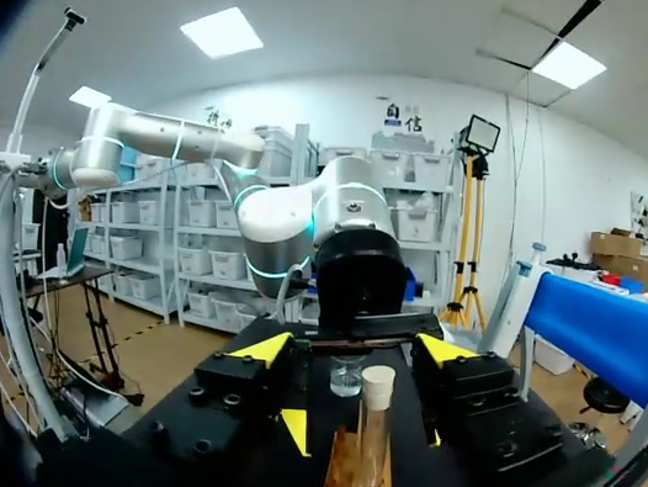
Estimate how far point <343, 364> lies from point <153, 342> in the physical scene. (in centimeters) 217.5 centimeters
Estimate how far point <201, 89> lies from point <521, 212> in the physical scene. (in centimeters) 394.3 centimeters
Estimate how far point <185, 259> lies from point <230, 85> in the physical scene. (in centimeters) 200.8 centimeters
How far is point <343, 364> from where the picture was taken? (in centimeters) 40.2 centimeters
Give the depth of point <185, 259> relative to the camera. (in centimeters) 211.7 centimeters
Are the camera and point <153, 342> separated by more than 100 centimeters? yes
